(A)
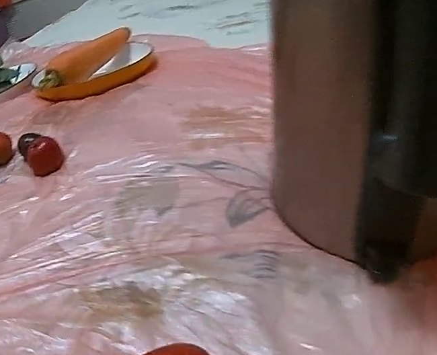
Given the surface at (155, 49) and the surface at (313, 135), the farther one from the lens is the surface at (155, 49).
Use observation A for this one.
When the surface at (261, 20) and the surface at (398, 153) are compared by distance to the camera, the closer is the surface at (398, 153).
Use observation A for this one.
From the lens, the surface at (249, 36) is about fifty-eight centimetres away.
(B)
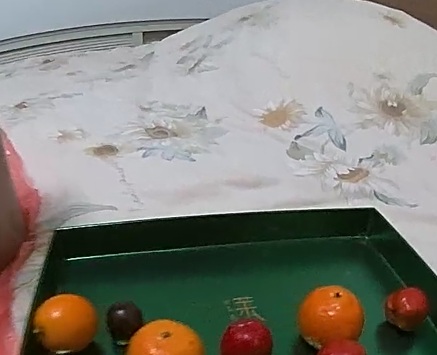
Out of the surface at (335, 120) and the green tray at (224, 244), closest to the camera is the green tray at (224, 244).
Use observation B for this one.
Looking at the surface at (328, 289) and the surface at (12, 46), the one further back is the surface at (12, 46).
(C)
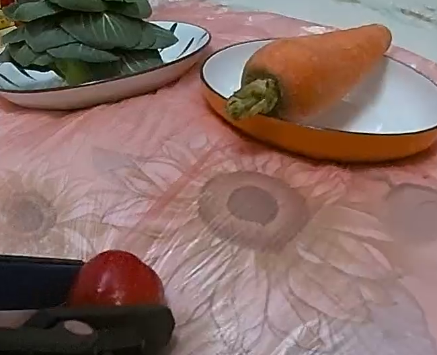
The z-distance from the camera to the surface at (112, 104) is twenty-seven centimetres.
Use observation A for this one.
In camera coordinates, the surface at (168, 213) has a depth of twenty-seven centimetres.
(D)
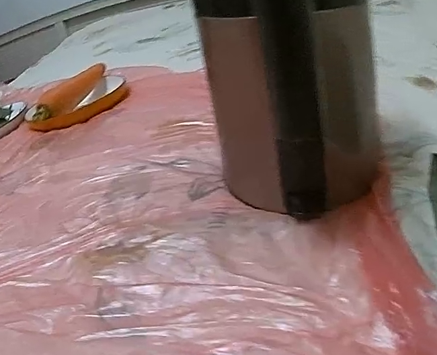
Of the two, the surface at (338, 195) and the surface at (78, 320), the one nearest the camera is the surface at (78, 320).
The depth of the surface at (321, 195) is thirty-one centimetres.
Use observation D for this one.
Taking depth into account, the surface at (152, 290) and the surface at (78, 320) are five centimetres apart.
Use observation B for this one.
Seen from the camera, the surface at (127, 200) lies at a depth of forty-three centimetres.
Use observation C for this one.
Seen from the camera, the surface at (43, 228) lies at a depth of seventeen centimetres.
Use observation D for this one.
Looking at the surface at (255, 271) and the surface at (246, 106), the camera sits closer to the surface at (255, 271).
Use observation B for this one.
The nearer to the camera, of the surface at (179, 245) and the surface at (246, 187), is the surface at (179, 245).
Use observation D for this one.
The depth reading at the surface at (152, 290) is twenty-five centimetres.
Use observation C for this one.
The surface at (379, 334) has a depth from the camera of thirteen centimetres.
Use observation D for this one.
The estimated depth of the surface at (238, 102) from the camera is thirty-one centimetres.
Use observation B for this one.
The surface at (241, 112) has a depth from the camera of seventy centimetres.
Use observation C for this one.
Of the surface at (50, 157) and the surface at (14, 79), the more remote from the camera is the surface at (14, 79).
